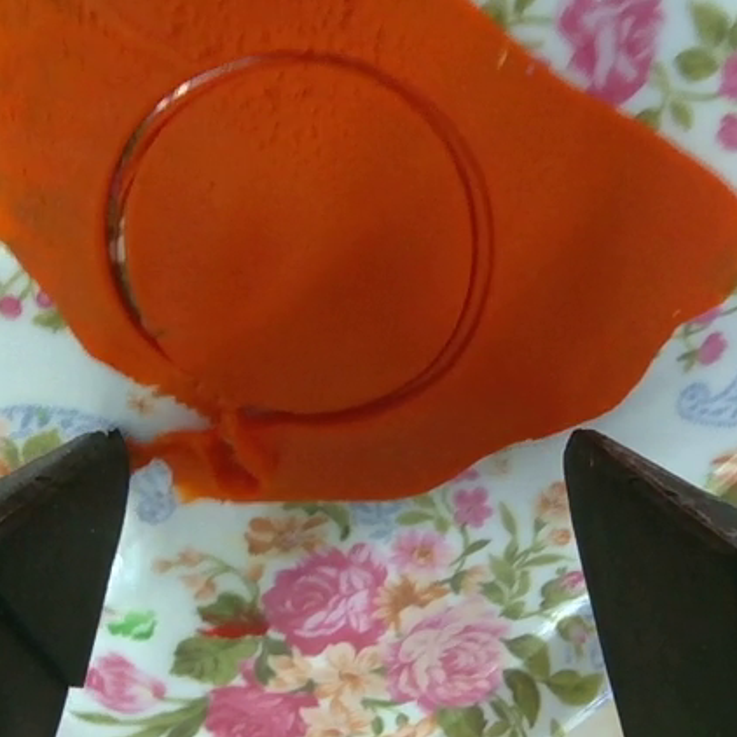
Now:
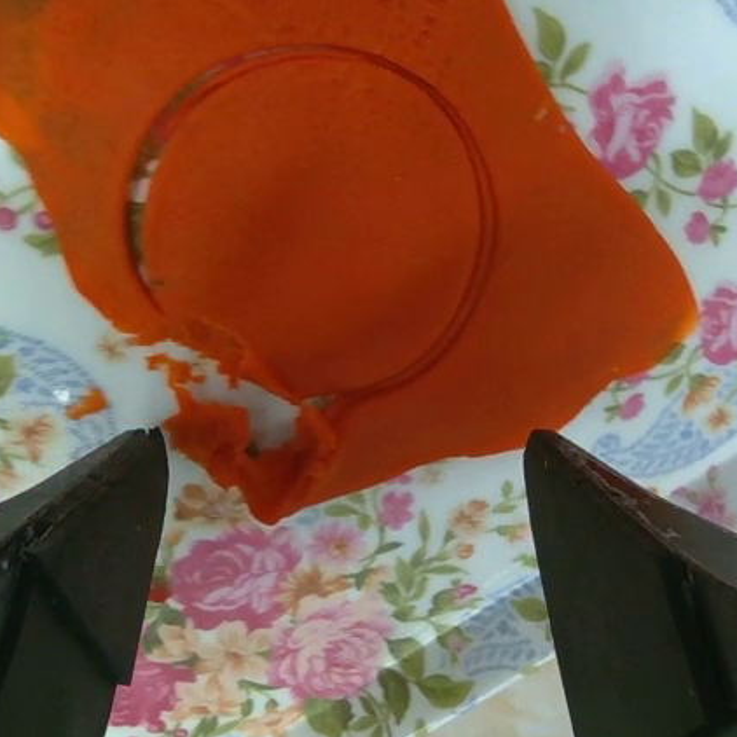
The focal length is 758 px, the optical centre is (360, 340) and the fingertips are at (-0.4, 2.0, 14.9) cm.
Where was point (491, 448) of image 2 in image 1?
[555, 426]
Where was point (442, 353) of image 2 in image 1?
[468, 339]
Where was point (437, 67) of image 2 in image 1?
[371, 44]
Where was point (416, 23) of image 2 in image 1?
[336, 6]
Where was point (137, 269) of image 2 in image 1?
[138, 325]
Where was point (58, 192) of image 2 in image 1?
[47, 270]
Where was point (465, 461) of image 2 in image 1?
[530, 445]
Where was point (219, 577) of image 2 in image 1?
[311, 602]
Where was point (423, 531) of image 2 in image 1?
[509, 524]
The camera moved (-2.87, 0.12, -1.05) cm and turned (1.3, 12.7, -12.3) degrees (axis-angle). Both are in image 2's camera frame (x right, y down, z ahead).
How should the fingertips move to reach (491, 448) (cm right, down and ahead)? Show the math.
Match in image 1: (555, 426)
Lens distortion: small
Corrected for the turn = (555, 426) rotated by (-1.3, -12.7, 12.3) degrees = (361, 462)
Disparity in x = 361 - 491 = -130 px
Pixels from centre = 361 - 360 = 1 px
Depth = (focal length × move right - pixels from centre × move ahead) / disparity = (758 × (-2.87) - 1 × (-1.05)) / (-130) = (-2175.46 - (-1.05)) / (-130) = -2174.41 / (-130) = 16.7 cm
Right of the camera = (x - centre x) × depth / focal length = (491 - 360) × 16.7 / 758 = 2.9 cm
Down from the camera = (y - centre y) × depth / focal length = (448 - 340) × 16.7 / 758 = 2.4 cm
Offset = (right, down, depth) - fingertips = (2.9, 2.4, 16.7) - (-0.4, 2.0, 14.9) = (3.3, 0.4, 1.8) cm
If I closed now, would that point be between the fingertips? maybe
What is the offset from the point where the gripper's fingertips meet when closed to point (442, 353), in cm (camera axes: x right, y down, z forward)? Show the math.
Match in image 1: (468, 339)
Lens distortion: small
Corrected for the turn = (468, 339) rotated by (-1.3, -12.7, 12.3) degrees = (296, 361)
Disparity in x = 296 - 442 = -146 px
Pixels from centre = 296 - 360 = -64 px
Depth = (focal length × move right - pixels from centre × move ahead) / disparity = (758 × (-2.87) - (-64) × (-1.05)) / (-146) = (-2175.46 - 67.2) / (-146) = -2242.66 / (-146) = 15.4 cm
Right of the camera = (x - centre x) × depth / focal length = (442 - 360) × 15.4 / 758 = 1.7 cm
Down from the camera = (y - centre y) × depth / focal length = (353 - 340) × 15.4 / 758 = 0.3 cm
Offset = (right, down, depth) - fingertips = (1.7, 0.3, 15.4) - (-0.4, 2.0, 14.9) = (2.1, -1.7, 0.5) cm
If I closed now, would that point be between the fingertips? no
